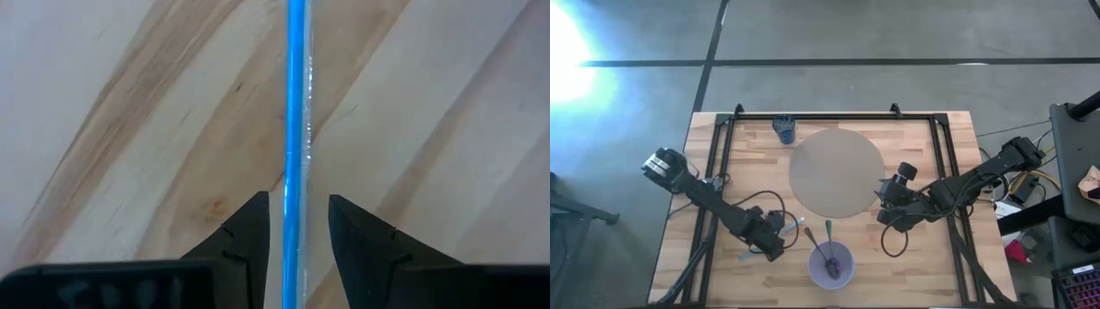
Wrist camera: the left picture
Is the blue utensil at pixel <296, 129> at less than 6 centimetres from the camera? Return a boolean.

False

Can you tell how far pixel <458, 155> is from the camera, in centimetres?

12.9 centimetres.

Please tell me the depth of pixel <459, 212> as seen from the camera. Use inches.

5.3 inches.

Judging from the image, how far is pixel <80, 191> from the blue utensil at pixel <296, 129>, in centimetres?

9.9 centimetres.

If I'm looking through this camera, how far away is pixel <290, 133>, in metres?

0.122 metres.

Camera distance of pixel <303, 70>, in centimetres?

11.8 centimetres.

